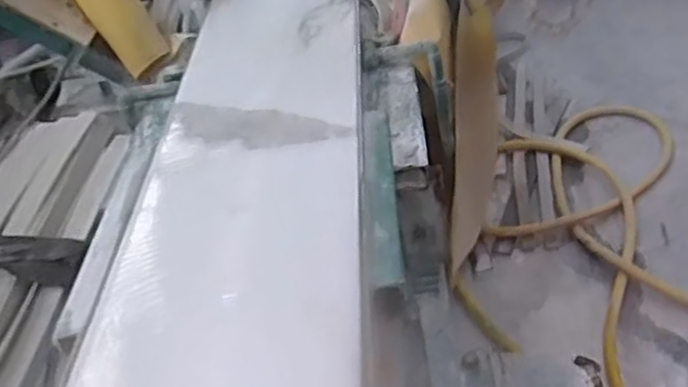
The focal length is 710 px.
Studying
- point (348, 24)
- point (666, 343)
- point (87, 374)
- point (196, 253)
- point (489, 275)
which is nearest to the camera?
point (87, 374)

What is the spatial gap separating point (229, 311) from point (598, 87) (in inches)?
75.83

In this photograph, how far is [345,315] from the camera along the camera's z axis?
2.565 feet

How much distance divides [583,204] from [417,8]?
0.869m

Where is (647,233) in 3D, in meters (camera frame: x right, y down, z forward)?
(0.795, 0.108, 1.769)

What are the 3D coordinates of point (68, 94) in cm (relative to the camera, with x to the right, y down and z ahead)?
(-93.5, -34.6, 264.2)

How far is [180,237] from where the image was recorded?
954 millimetres

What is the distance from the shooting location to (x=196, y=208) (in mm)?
988

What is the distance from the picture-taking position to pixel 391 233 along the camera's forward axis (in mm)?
877

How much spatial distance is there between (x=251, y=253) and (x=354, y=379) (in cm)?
25.5

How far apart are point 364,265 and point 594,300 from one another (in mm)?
1001

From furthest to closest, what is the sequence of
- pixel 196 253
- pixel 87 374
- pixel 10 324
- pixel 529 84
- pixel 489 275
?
1. pixel 529 84
2. pixel 489 275
3. pixel 10 324
4. pixel 196 253
5. pixel 87 374

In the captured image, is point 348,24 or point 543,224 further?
point 543,224

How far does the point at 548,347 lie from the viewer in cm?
154.8

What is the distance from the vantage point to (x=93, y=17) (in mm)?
1433

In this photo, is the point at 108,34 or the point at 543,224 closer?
the point at 108,34

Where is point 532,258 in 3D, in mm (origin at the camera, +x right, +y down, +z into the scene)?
(487, 170, 1787)

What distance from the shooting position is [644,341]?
5.076 feet

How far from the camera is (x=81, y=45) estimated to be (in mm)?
1434

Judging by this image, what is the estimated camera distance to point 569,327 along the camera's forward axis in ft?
5.214

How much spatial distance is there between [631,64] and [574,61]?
288mm

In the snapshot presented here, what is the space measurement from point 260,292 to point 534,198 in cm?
125.2

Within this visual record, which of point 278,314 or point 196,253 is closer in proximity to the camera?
point 278,314
